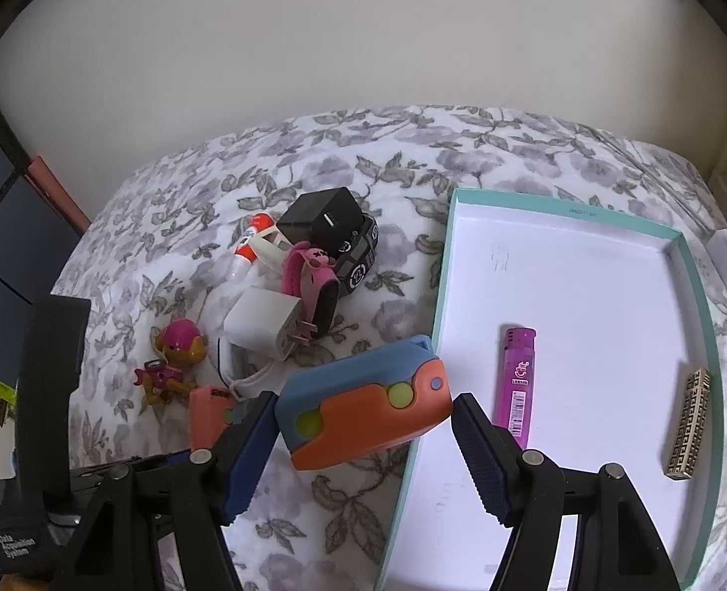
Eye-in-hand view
Is the point at (620,230) more distant from the camera than 14 cm?
=> yes
In terms of distance to the camera, which is greater: the point at (584,463) or the point at (483,306)?
=> point at (483,306)
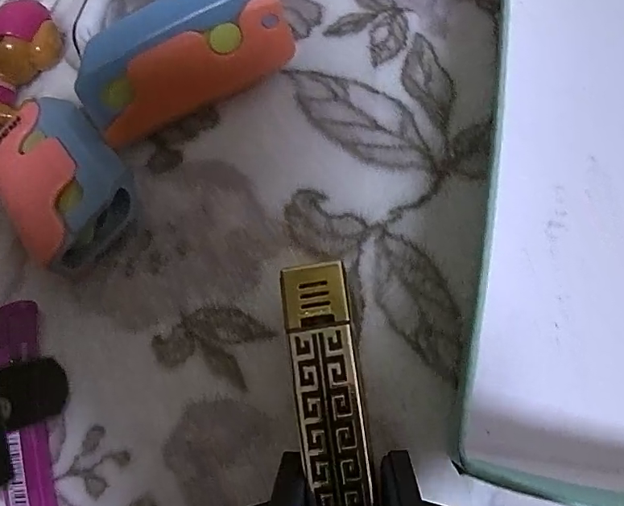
Is the point at (159,257) more distant from the camera than 10 cm?
=> yes
In terms of distance to the camera, which is greater: the point at (192,229) or the point at (429,351)?
=> point at (192,229)
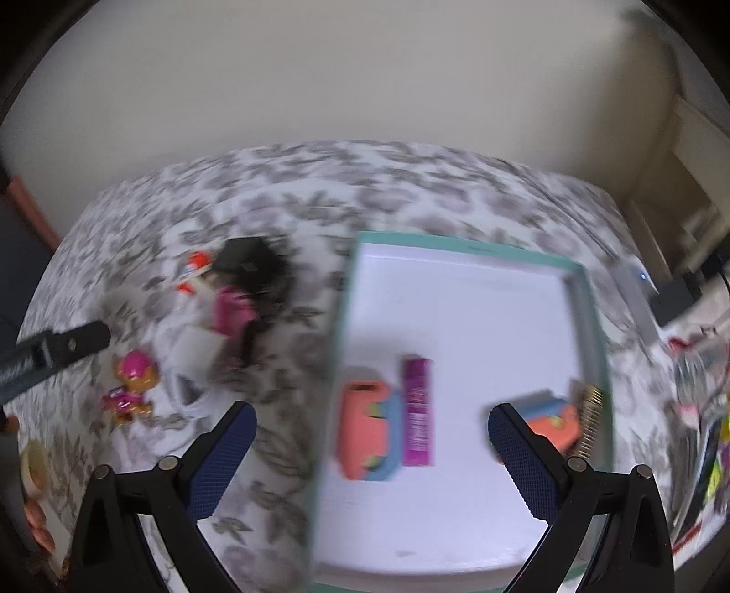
Is the point at (303,304) more distant from the camera than 37 cm?
=> no
In terms of distance to the camera, which is greater: the point at (385,258) or the point at (539,341)?
=> point at (385,258)
